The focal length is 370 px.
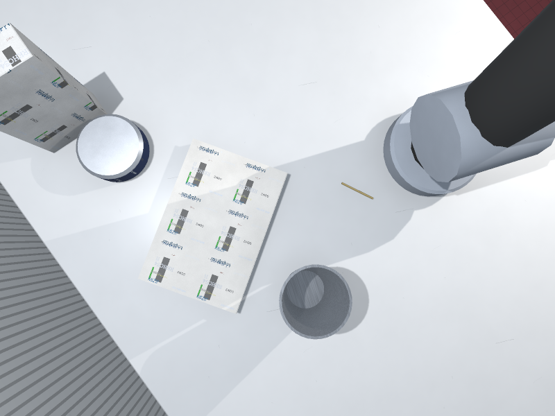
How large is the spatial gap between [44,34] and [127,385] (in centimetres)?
76.6

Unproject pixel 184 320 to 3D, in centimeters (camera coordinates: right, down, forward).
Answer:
(-12.3, 15.0, 48.8)

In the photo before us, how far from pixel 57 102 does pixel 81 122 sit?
0.210 feet

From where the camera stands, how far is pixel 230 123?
20.14 inches

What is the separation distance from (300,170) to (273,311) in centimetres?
19.7

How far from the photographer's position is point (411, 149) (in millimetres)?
484

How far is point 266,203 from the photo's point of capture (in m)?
0.489

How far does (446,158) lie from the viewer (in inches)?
14.95

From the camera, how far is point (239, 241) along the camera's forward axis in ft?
1.585

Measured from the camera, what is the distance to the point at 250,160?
0.492 metres

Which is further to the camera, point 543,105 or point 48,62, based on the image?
point 48,62

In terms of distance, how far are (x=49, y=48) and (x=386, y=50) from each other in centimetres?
47.3

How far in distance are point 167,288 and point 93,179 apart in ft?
0.591

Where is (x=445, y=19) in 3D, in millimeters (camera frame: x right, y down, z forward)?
(247, -277, 538)

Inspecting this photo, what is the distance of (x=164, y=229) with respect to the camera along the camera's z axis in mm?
480

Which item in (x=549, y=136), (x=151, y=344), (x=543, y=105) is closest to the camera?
(x=543, y=105)

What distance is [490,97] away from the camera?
314 millimetres

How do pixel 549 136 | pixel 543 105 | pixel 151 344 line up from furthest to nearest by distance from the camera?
pixel 151 344
pixel 549 136
pixel 543 105

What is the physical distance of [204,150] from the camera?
49.1 centimetres

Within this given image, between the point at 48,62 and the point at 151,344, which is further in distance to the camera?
the point at 151,344

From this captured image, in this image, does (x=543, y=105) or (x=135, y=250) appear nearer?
(x=543, y=105)

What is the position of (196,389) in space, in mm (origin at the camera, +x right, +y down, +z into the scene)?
(-106, 238, 481)

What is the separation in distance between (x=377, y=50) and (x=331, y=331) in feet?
1.292
